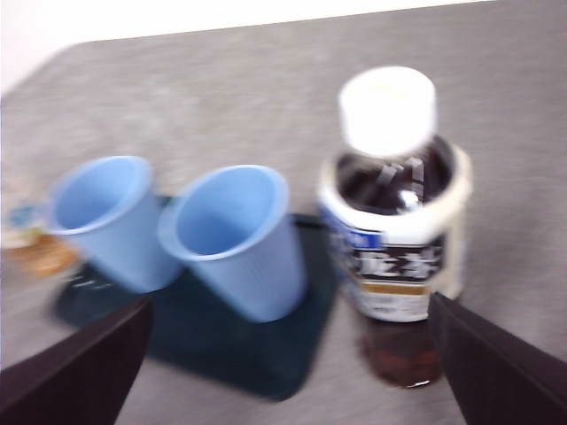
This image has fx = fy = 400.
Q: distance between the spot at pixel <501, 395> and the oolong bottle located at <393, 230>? 2.9 inches
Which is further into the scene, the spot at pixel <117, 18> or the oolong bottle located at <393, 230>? the spot at pixel <117, 18>
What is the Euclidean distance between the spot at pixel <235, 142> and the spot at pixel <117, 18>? 18.2 inches
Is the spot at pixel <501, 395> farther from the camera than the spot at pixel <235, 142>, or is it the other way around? the spot at pixel <235, 142>
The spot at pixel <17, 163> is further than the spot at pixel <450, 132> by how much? 7.2 inches
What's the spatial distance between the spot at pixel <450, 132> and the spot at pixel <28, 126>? 25.4 inches
